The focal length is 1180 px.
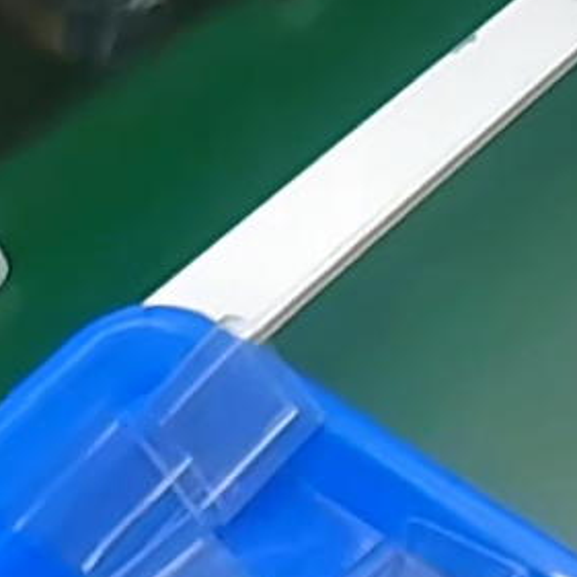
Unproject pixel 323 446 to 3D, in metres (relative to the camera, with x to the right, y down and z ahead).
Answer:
(0.011, 0.047, 0.353)

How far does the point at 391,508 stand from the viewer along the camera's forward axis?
1.137ft

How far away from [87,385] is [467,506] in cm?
12.3

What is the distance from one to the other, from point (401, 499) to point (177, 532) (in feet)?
0.215

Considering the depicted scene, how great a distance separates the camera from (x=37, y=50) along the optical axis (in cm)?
112.6

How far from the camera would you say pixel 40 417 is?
36.9cm

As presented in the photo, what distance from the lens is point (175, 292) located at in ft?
1.386

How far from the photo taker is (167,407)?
14.32 inches

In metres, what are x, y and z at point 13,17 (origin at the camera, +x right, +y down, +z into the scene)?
(-0.253, -0.251, 1.101)

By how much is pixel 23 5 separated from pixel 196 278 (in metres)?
0.740

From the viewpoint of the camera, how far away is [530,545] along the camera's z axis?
0.328 meters

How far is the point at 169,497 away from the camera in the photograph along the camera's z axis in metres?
0.354

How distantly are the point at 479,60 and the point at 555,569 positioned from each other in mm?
225

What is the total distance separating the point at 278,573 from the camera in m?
0.348

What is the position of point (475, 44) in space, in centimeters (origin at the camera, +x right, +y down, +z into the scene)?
(7.7, -10.1, 47.5)

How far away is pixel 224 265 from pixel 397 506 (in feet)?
0.399

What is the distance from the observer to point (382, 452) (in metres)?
0.347
